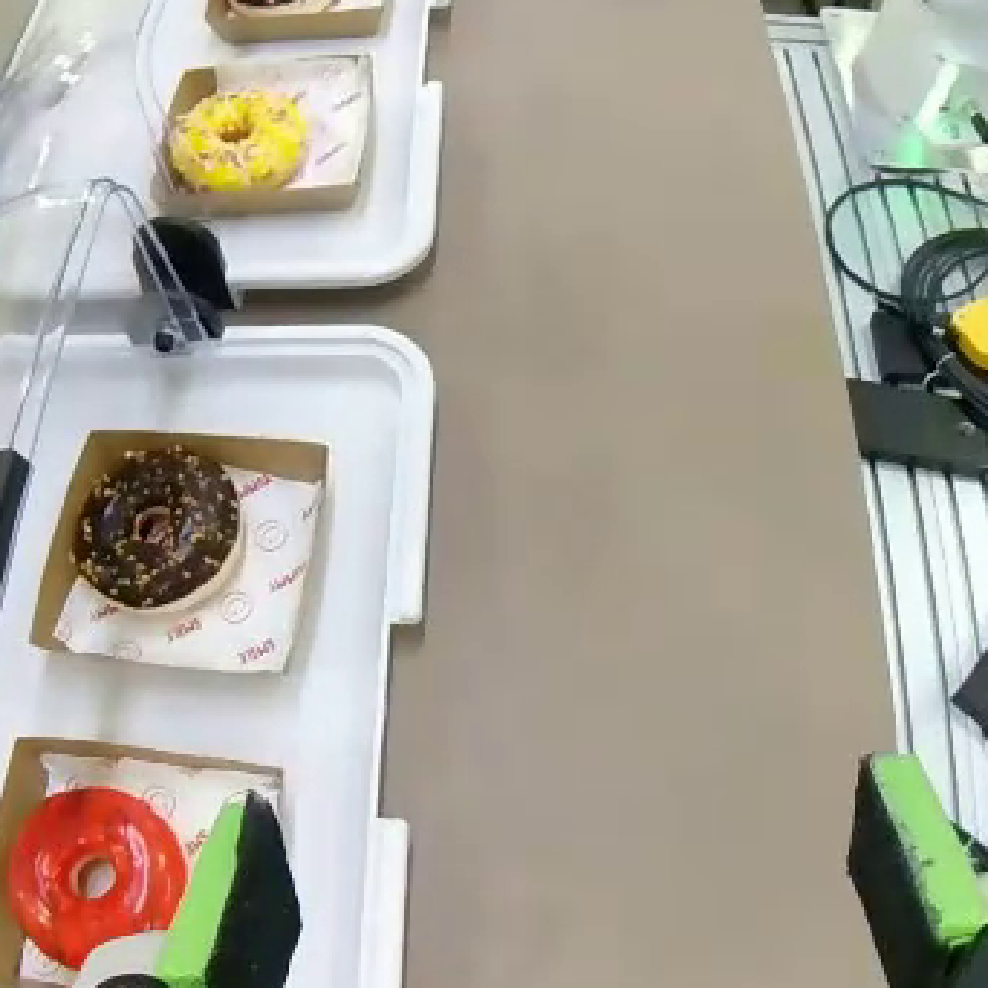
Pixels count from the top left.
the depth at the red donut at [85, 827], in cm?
45.8 centimetres

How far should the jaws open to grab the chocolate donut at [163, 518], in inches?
3.6 inches

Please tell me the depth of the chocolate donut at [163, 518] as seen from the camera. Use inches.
21.2 inches

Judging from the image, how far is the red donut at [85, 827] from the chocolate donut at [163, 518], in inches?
6.6 inches

